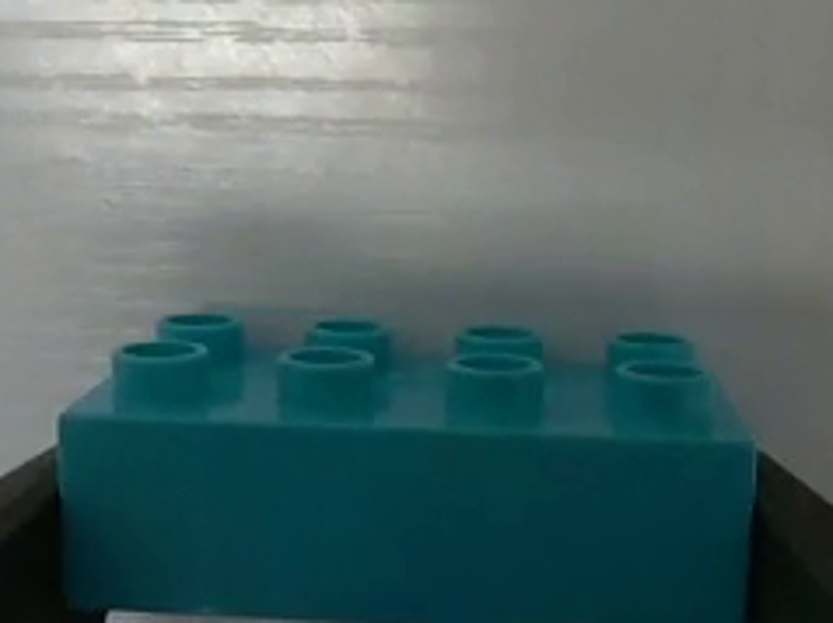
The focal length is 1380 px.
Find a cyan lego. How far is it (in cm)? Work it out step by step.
Pixel: (355, 481)
Edge pixels: (62, 458), (755, 489)
Size in the image = sqrt((755 - 62)**2 + (489 - 458)**2) = 694 px
True size ~ 6.3 cm
Depth = focal length * true size / size in the image = 1380 * 6.3 / 694 = 12.5 cm
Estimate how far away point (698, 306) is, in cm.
15.1
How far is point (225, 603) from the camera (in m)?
0.128
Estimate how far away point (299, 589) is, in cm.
12.7
